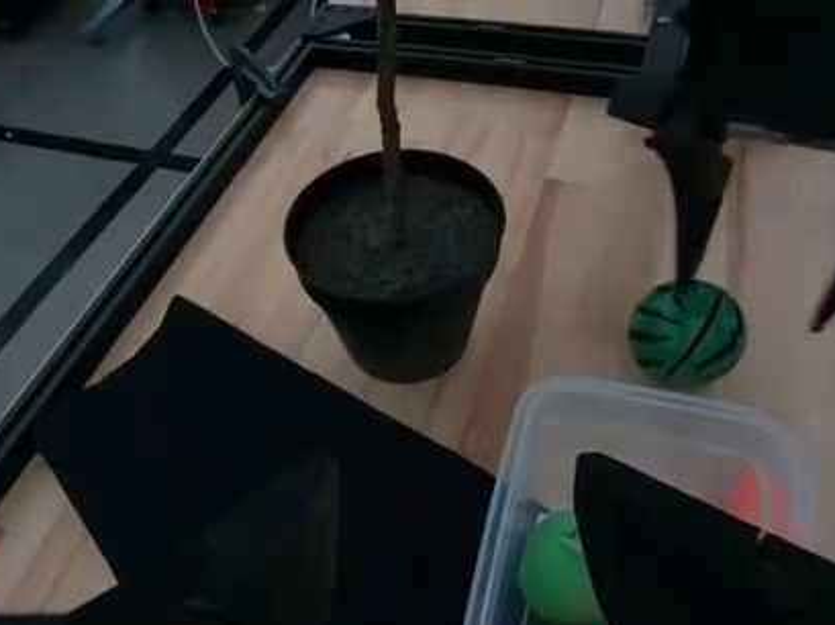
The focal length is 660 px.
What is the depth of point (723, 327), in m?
0.368
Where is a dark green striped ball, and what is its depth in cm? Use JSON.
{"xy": [689, 323], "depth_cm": 36.8}
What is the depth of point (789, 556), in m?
0.070
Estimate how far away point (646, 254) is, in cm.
47.7
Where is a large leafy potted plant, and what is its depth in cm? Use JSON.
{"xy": [393, 233], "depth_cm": 38.0}
